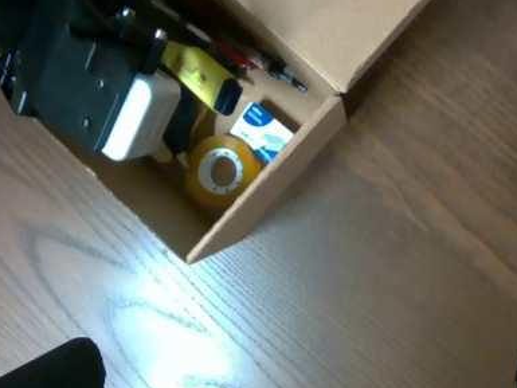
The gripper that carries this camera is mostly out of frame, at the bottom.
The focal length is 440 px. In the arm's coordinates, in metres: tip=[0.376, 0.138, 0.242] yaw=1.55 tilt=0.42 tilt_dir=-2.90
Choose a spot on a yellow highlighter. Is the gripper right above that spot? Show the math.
Yellow highlighter: pixel (204, 75)
Spot straight below the gripper: (342, 250)
Gap right in the image ≈ -0.083 m
Gap up in the image ≈ 0.116 m
Image right, in the arm's axes = (cos(yaw), sin(yaw)) = (cos(1.55), sin(1.55)) = (0.021, 1.000)
Image up, in the arm's axes = (-sin(yaw), cos(yaw)) = (-1.000, 0.021)
Move = gap right × image right + gap up × image up = -0.083 × (0.021, 1.000) + 0.116 × (-1.000, 0.021) = (-0.118, -0.081) m
New position = tip + move = (0.376, 0.138) + (-0.118, -0.081) = (0.258, 0.057) m
Distance to move = √((-0.118)² + (-0.081)²) = 0.143 m
Lined up (within 0.02 m)? 0.143 ≥ 0.02, so no
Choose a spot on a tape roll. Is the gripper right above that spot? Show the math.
Tape roll: pixel (224, 152)
Spot straight below the gripper: (342, 250)
Gap right in the image ≈ -0.089 m
Gap up in the image ≈ 0.075 m
Image right, in the arm's axes = (cos(yaw), sin(yaw)) = (cos(1.55), sin(1.55)) = (0.021, 1.000)
Image up, in the arm's axes = (-sin(yaw), cos(yaw)) = (-1.000, 0.021)
Move = gap right × image right + gap up × image up = -0.089 × (0.021, 1.000) + 0.075 × (-1.000, 0.021) = (-0.077, -0.087) m
New position = tip + move = (0.376, 0.138) + (-0.077, -0.087) = (0.299, 0.051) m
Distance to move = √((-0.077)² + (-0.087)²) = 0.116 m
Lined up (within 0.02 m)? 0.116 ≥ 0.02, so no
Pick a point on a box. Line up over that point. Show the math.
Box: pixel (326, 18)
Spot straight below the gripper: (342, 250)
Gap right in the image ≈ -0.005 m
Gap up in the image ≈ 0.137 m
Image right, in the arm's axes = (cos(yaw), sin(yaw)) = (cos(1.55), sin(1.55)) = (0.021, 1.000)
Image up, in the arm's axes = (-sin(yaw), cos(yaw)) = (-1.000, 0.021)
Move = gap right × image right + gap up × image up = -0.005 × (0.021, 1.000) + 0.137 × (-1.000, 0.021) = (-0.137, -0.002) m
New position = tip + move = (0.376, 0.138) + (-0.137, -0.002) = (0.239, 0.136) m
Distance to move = √((-0.137)² + (-0.002)²) = 0.137 m
Already lined up (within 0.02 m)? 0.137 ≥ 0.02, so no
